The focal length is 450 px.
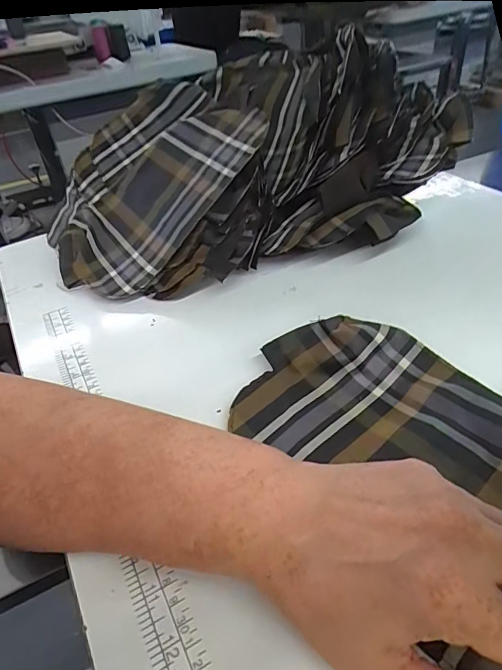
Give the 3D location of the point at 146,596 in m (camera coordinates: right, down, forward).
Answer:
(-0.051, 0.128, 0.220)

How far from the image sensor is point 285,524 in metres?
0.186

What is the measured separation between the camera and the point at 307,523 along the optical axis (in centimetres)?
18.5

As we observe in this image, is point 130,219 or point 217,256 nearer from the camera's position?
point 217,256

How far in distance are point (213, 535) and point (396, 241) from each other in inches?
13.58

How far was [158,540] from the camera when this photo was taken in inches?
7.79

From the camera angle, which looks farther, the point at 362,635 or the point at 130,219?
the point at 130,219

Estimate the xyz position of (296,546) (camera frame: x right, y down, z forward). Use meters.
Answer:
(0.019, 0.085, 0.181)

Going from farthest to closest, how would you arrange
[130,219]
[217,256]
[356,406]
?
[130,219] → [217,256] → [356,406]

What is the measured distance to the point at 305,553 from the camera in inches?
7.07

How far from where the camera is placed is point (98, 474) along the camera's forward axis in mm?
208

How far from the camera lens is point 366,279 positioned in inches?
17.61

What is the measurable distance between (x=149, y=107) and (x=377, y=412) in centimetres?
42.8

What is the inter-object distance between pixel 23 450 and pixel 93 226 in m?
0.301

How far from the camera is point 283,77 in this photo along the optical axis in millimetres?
488

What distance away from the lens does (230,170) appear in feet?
1.318

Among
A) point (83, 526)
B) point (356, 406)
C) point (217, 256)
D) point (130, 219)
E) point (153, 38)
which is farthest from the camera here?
point (153, 38)

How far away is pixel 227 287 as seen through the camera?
416 mm

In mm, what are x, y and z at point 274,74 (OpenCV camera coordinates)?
(25, -285, 492)

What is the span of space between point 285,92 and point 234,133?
0.104 meters

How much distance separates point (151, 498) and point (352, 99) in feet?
1.220

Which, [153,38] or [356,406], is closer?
[356,406]

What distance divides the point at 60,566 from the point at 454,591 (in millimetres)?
486
